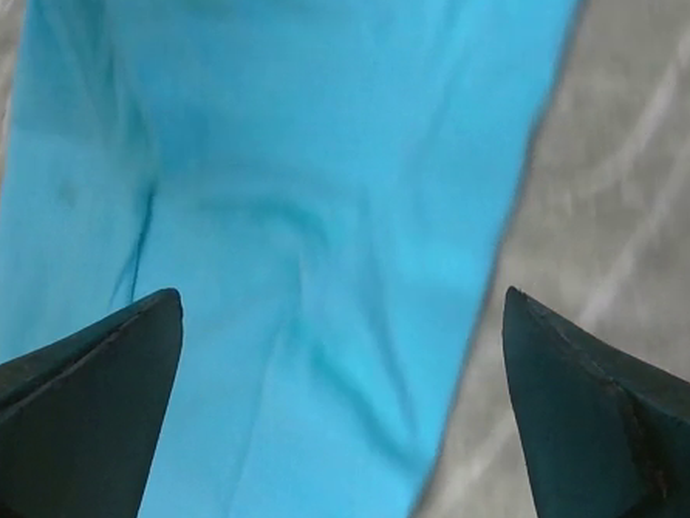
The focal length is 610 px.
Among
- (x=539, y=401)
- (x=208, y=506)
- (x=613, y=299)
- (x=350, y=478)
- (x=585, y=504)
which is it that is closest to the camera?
(x=585, y=504)

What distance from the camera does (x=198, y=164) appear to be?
288 mm

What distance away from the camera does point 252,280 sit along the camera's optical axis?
0.944ft

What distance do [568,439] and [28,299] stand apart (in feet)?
1.011

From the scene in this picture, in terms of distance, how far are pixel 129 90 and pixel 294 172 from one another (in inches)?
3.69

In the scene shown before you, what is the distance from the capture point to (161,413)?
13.7cm

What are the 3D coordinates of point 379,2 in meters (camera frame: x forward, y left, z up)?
(0.246, -0.014, 0.106)

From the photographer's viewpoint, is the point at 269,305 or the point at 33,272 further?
the point at 33,272

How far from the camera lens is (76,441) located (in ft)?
0.320

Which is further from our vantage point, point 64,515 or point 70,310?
point 70,310

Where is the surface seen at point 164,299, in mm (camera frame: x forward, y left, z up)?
(139, 41, -9)

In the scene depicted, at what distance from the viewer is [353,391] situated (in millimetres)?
278

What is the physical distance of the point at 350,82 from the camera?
0.841ft

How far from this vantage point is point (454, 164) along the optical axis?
25.1 centimetres

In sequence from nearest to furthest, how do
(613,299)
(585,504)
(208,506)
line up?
(585,504)
(613,299)
(208,506)

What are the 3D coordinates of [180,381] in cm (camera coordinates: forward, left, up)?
(30.6, 8.2, -6.0)

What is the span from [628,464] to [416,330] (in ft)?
0.620

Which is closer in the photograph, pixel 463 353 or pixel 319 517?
pixel 463 353

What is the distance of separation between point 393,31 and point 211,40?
0.086m

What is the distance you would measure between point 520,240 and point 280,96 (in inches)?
4.79

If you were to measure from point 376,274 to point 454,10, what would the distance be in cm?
11.5

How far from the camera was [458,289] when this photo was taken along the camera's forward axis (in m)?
0.258

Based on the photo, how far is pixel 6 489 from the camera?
7.9 cm
